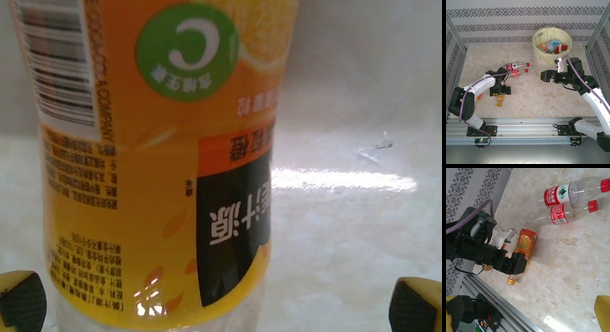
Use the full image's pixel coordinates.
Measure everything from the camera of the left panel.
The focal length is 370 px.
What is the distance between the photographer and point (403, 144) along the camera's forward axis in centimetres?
13.1

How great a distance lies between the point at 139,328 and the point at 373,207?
10.2 centimetres

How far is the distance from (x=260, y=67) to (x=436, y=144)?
9.8cm

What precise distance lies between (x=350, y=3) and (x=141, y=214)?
8.9cm

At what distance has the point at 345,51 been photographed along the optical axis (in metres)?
0.115

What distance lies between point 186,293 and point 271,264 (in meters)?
0.084

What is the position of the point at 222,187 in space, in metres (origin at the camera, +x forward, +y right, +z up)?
(0.071, 0.000, -0.004)

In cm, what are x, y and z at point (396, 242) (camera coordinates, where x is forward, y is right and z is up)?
(15.1, 7.2, -3.1)

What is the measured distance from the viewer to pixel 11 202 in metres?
0.136

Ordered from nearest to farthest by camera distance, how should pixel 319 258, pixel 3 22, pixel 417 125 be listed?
1. pixel 3 22
2. pixel 417 125
3. pixel 319 258

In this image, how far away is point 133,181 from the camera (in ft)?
0.216

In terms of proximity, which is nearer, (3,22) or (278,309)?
(3,22)

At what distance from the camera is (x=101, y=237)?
0.234ft

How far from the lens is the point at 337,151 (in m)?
0.131

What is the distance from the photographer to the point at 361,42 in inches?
4.50

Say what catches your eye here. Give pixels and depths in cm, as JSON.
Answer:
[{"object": "orange bottle", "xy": [157, 166], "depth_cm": 6.5}]

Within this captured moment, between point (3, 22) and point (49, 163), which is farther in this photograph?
point (3, 22)

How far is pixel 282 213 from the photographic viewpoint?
0.143m
